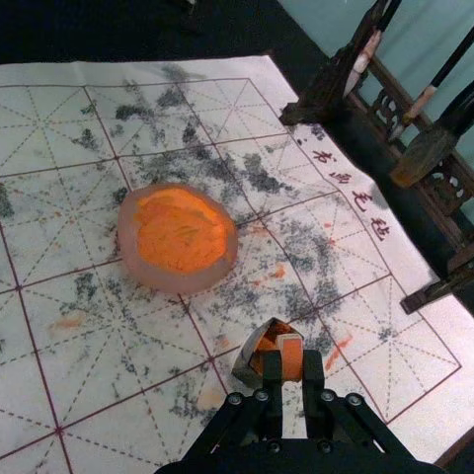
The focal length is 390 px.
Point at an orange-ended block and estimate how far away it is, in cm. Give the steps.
Pixel: (289, 343)
Edge pixels: (289, 334), (289, 380)
Size in pixels = 380 − 334 = 46 px
Real size ≈ 1.8 cm
Depth = focal length × real size ÷ size in pixels = 390 × 1.8 ÷ 46 = 15.3 cm
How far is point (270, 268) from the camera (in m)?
0.331
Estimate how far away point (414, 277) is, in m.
0.382
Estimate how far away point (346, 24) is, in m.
0.543
